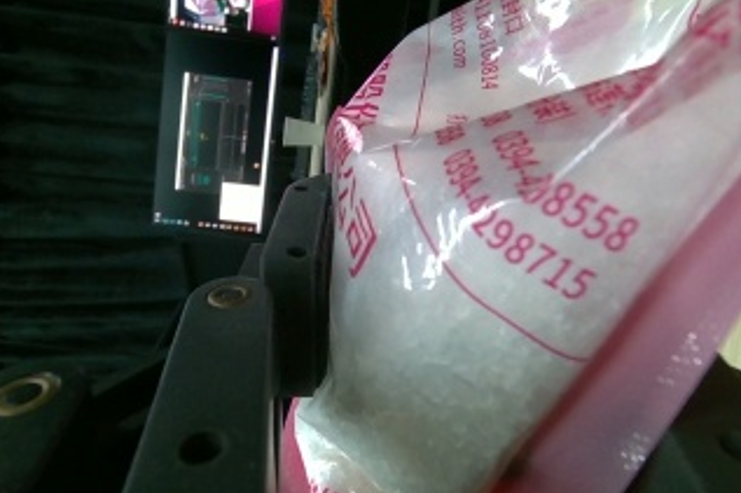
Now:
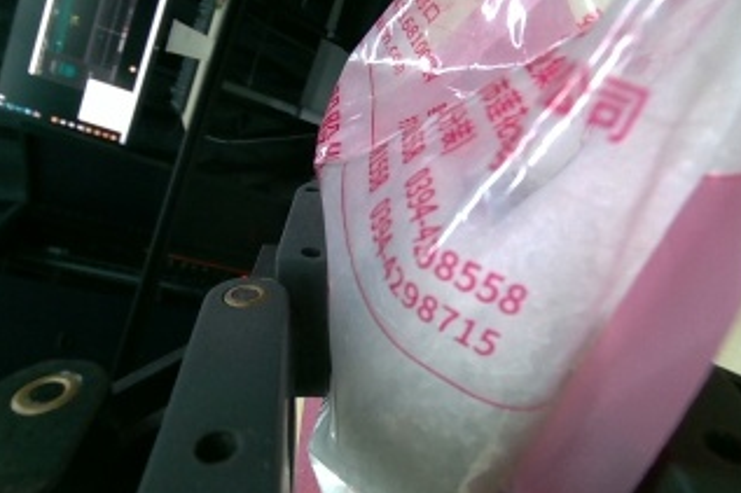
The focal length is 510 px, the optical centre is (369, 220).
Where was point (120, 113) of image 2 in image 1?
[252, 206]
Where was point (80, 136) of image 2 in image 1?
[223, 234]
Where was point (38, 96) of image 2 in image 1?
[185, 207]
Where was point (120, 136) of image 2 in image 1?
[256, 226]
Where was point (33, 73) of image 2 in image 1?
[178, 189]
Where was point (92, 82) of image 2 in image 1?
[225, 185]
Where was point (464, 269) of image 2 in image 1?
moved
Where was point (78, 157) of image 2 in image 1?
[223, 252]
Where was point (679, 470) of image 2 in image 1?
on the gripper
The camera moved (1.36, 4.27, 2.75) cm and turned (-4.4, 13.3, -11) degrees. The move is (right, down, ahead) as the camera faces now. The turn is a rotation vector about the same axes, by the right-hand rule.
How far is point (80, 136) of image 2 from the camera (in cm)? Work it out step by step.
In image 1: (223, 234)
Lens distortion: small
With the camera's turn undone = (223, 234) rotated by (4.4, -13.3, 11) degrees = (87, 151)
Disparity in y = 151 - 136 = 15 px
Pixels from centre = 151 - 220 = -69 px
Depth = (focal length · move down - pixels from centre · move ahead) / disparity = (510 · 4.27 - (-69) · 2.75) / 15 = (2177.7 - (-189.75)) / 15 = 2367.45 / 15 = 157.8 cm
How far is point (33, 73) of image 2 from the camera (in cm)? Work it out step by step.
In image 1: (178, 189)
Lens distortion: small
With the camera's turn undone = (178, 189) rotated by (4.4, -13.3, 11) degrees = (40, 90)
Disparity in y = 90 - 73 = 17 px
Pixels from centre = 90 - 220 = -130 px
Depth = (focal length · move down - pixels from centre · move ahead) / disparity = (510 · 4.27 - (-130) · 2.75) / 17 = (2177.7 - (-357.5)) / 17 = 2535.2 / 17 = 149.1 cm
